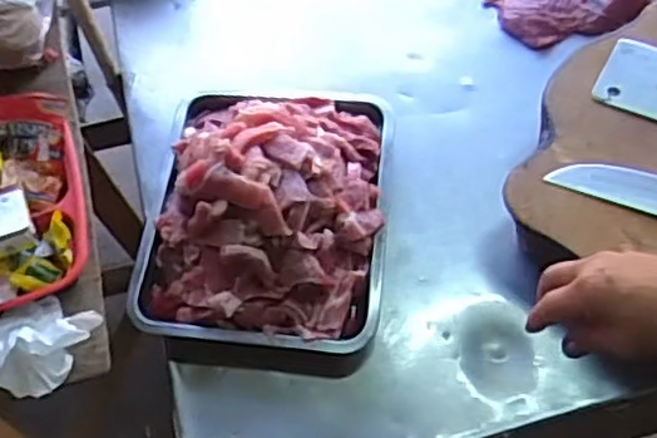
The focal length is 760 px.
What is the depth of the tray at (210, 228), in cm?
80.8
